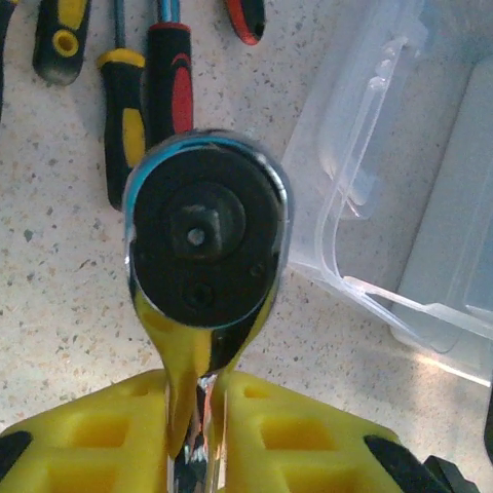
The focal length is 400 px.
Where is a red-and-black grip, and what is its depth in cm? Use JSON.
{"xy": [168, 100], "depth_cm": 15.7}
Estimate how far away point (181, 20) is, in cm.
17.3
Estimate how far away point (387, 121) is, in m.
0.274
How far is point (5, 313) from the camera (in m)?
0.146
